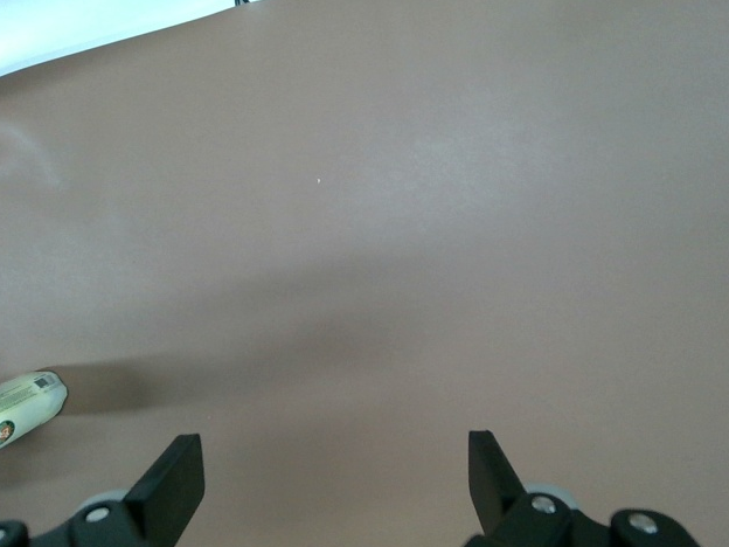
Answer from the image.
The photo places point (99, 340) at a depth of 63.9 centimeters.
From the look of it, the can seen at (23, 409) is 57.1 centimeters from the camera.
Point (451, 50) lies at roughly 57.8 centimeters from the camera.
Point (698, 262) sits 59.7 centimeters from the camera.
